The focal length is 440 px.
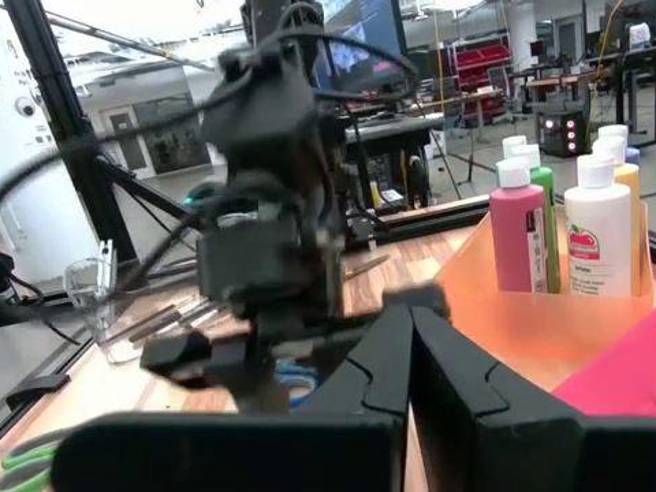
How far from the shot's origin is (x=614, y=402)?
296mm

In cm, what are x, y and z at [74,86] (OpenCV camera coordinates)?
(-38.7, -24.4, 71.9)

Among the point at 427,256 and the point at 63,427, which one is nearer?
the point at 63,427

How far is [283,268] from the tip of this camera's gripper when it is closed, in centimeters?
12.0

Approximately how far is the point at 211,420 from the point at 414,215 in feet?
2.634

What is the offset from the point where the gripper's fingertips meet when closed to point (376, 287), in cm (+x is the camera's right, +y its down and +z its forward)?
(4.6, 3.7, 49.5)

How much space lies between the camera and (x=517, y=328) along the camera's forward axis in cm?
37.9

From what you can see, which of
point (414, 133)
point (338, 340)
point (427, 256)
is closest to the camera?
point (338, 340)

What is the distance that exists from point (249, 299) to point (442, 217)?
0.605 m

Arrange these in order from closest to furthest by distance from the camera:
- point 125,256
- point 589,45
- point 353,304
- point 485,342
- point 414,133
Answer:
point 485,342
point 353,304
point 125,256
point 414,133
point 589,45

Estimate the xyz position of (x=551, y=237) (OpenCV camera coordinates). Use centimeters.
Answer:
(21.5, -0.9, 41.0)

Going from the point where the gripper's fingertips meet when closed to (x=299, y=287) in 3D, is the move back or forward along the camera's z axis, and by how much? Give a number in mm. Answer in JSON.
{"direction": "forward", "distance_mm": 132}

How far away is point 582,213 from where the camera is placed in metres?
0.346

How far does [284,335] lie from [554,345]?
24.7 cm

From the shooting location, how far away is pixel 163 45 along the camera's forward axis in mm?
4419

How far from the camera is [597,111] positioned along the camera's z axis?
173.60 inches

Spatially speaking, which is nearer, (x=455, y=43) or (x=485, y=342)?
(x=485, y=342)

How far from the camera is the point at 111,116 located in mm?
4442

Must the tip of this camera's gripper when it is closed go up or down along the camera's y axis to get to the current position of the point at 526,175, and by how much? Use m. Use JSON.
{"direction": "up", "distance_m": 0.084}

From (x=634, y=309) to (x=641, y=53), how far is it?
4.534 meters

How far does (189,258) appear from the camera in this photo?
0.801m

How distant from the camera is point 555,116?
4113 millimetres

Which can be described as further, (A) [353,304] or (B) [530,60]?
(B) [530,60]

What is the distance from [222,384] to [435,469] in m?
0.200

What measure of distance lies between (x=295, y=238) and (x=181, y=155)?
4470mm

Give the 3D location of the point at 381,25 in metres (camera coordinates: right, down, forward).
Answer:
(0.130, -0.523, 1.048)

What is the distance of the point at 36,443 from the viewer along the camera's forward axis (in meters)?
0.432
